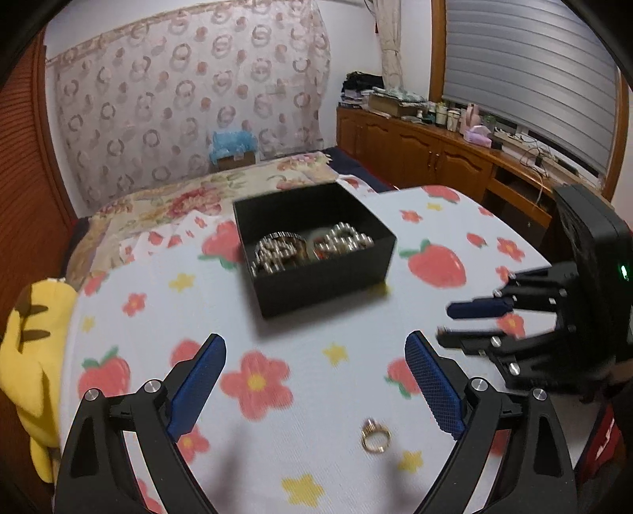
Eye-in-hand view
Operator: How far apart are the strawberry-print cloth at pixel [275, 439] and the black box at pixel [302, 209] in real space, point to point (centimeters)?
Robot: ~24.4 cm.
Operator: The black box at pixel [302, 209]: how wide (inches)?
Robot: ~5.9 in.
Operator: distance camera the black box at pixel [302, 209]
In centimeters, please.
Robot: ~28.9 cm.
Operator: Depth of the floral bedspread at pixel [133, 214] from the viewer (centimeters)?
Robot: ~88.6 cm.
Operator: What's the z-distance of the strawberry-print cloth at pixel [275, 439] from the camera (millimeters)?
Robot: ~137 mm.
